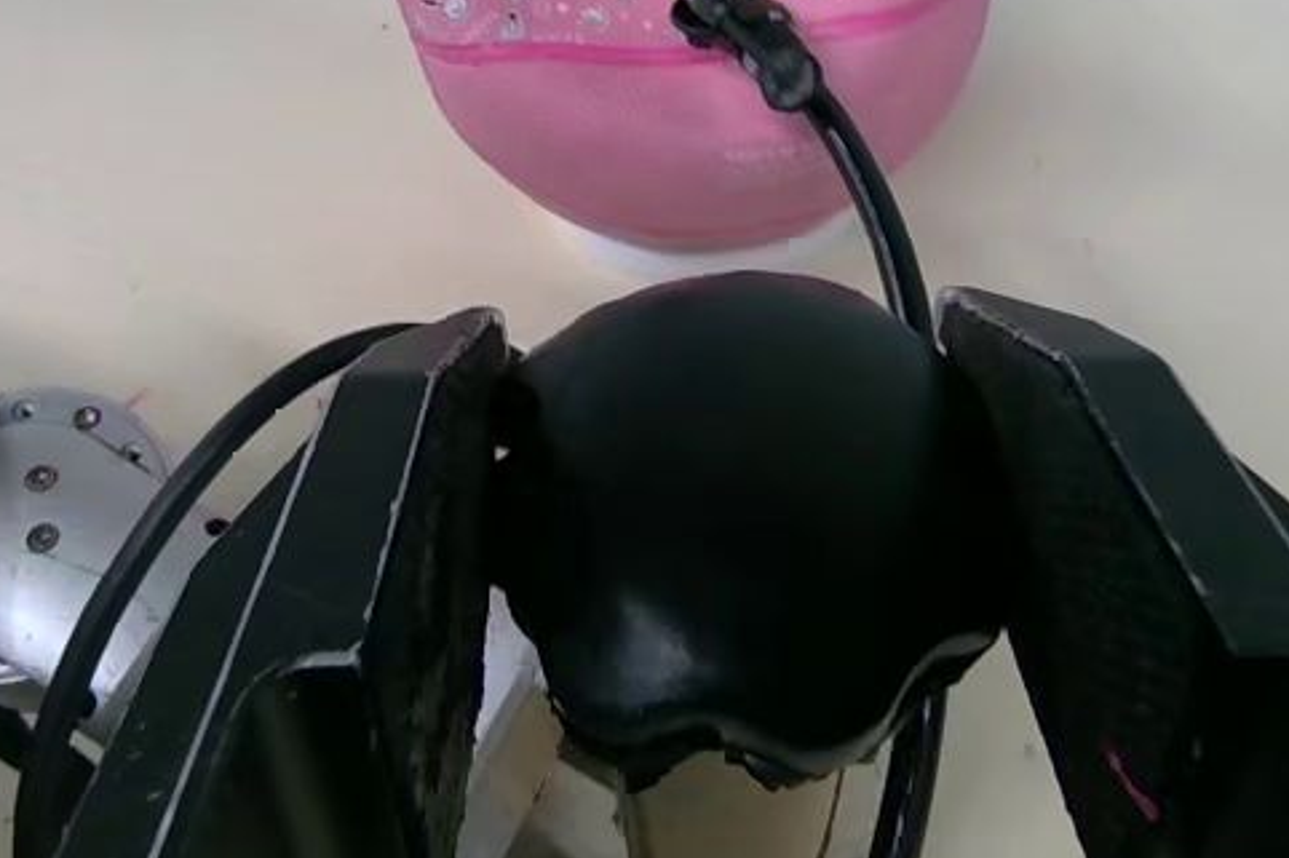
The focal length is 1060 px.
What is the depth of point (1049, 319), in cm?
8.5
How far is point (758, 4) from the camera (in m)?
0.230
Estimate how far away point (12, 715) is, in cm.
18.7
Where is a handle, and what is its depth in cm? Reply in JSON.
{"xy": [736, 522], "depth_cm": 7.5}
